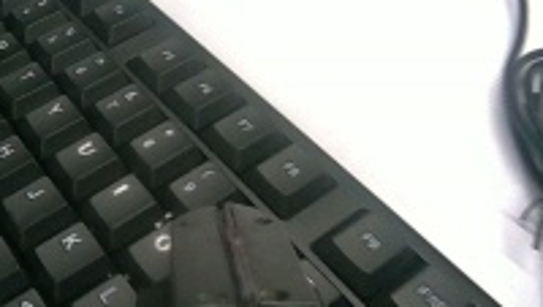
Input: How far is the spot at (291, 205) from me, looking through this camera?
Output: approx. 155 millimetres
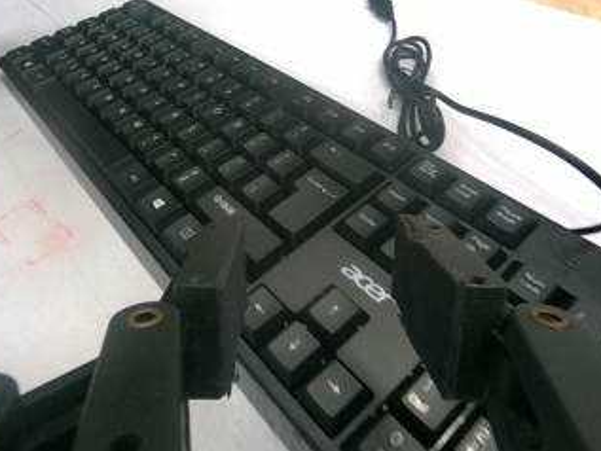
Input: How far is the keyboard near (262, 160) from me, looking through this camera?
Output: approx. 198 millimetres
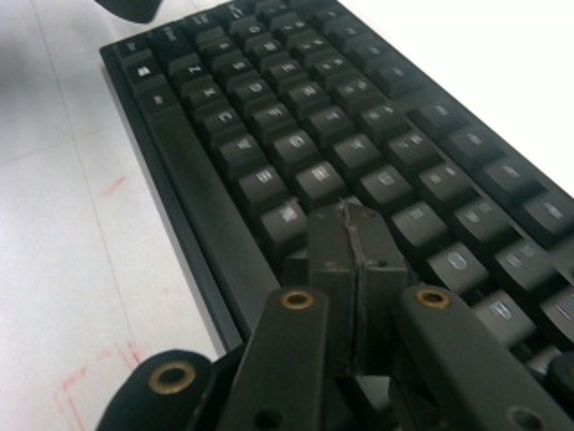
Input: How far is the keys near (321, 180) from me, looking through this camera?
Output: approx. 141 millimetres
